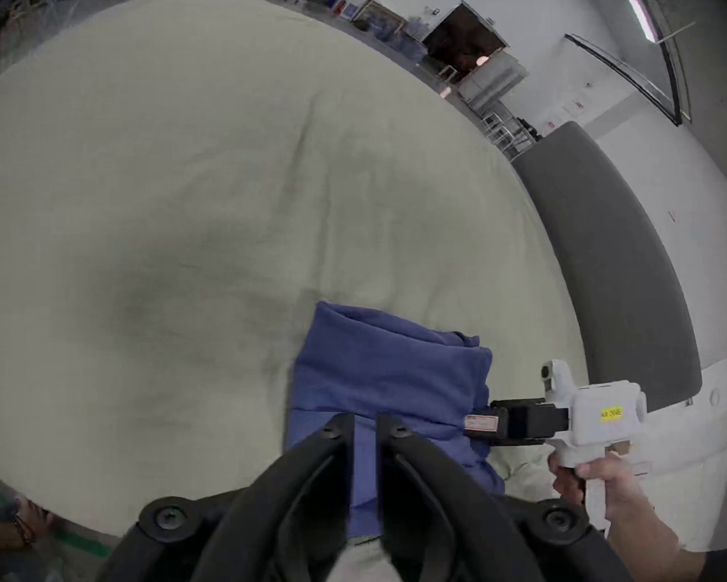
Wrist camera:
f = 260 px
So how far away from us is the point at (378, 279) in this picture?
27.3 cm
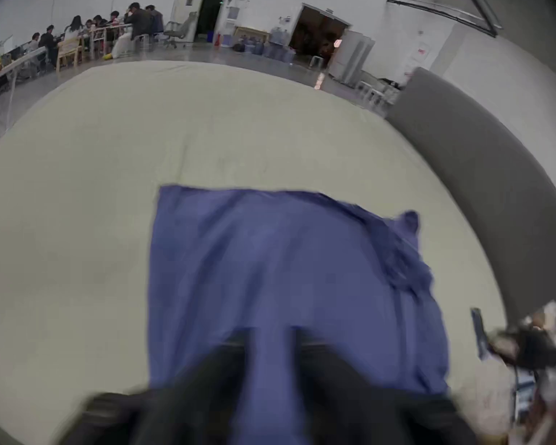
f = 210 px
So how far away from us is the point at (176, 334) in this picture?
17.7 cm
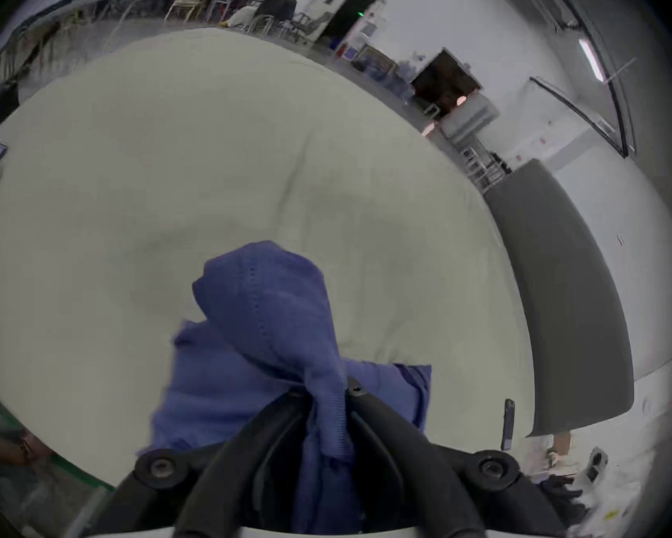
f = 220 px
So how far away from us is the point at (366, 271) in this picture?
32.1 cm
